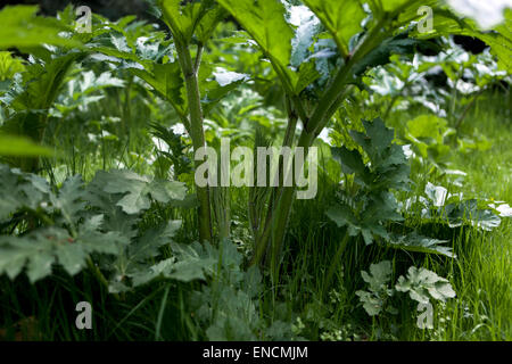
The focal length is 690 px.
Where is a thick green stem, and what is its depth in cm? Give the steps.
Location: (197, 135)
Edges: (186, 44), (208, 240)
Apparent span = √((208 - 186)² + (240 - 44)²) = 197 px
Real span ≈ 51.5 cm
Distance from the camera = focal length × real span / apparent span = 690 × 51.5 / 197 = 180.4 cm
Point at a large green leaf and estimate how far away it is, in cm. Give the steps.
Location: (141, 190)
Edges: (104, 187), (184, 195)
Apparent span = √((184 - 104)² + (195 - 187)²) = 80 px
Real span ≈ 19.9 cm
Distance from the camera = focal length × real span / apparent span = 690 × 19.9 / 80 = 171.6 cm
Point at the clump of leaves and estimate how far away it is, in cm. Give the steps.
Location: (370, 182)
Edges: (364, 241), (379, 118)
Apparent span = √((379 - 364)² + (241 - 118)²) = 124 px
Real span ≈ 31.8 cm
Distance from the camera = focal length × real span / apparent span = 690 × 31.8 / 124 = 177.0 cm
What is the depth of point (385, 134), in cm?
179.7
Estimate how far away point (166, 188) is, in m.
1.713
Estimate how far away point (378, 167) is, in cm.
177.4
